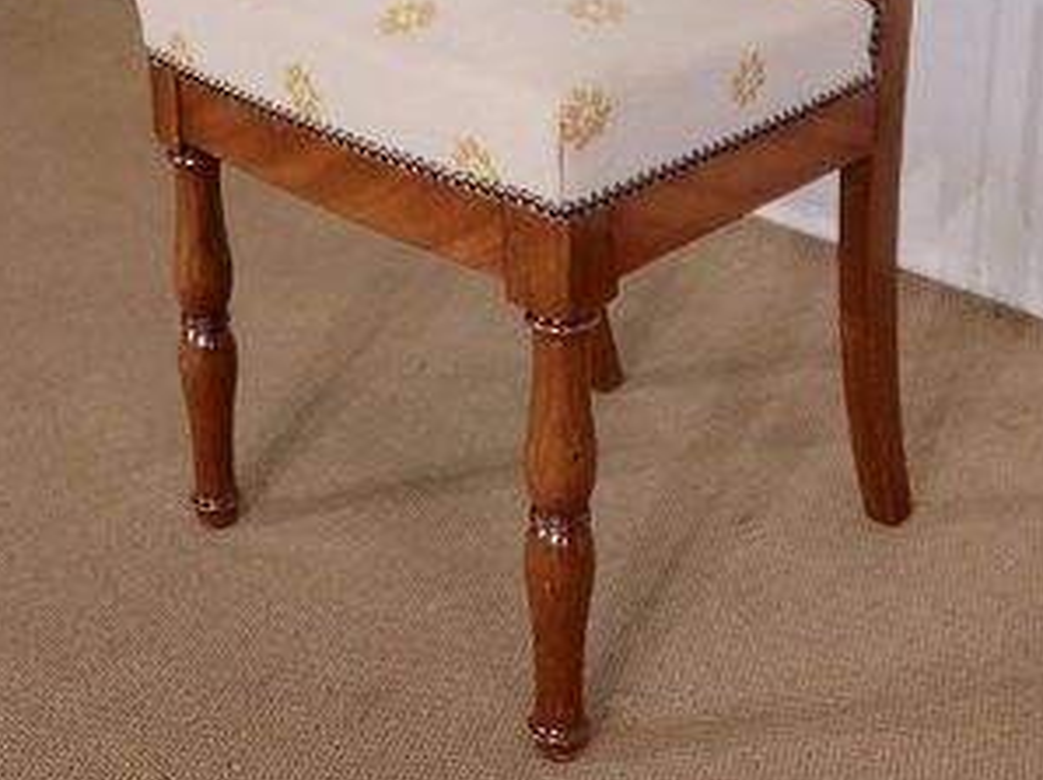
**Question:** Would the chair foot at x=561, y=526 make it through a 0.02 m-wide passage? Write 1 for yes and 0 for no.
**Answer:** 0

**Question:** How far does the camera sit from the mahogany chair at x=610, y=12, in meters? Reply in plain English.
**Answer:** From the lens, the mahogany chair at x=610, y=12 is about 1.80 m away.

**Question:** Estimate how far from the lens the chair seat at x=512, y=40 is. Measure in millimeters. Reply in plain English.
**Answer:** In camera coordinates, the chair seat at x=512, y=40 has a depth of 1770 mm.

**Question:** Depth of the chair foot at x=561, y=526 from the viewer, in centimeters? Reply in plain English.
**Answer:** The chair foot at x=561, y=526 is at a depth of 181 cm.

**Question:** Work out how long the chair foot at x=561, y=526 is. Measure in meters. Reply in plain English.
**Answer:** Measured along its longest side, the chair foot at x=561, y=526 is about 0.30 m.

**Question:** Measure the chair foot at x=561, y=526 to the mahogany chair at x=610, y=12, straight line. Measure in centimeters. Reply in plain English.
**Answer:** The actual distance between the chair foot at x=561, y=526 and the mahogany chair at x=610, y=12 is close to 35 cm.

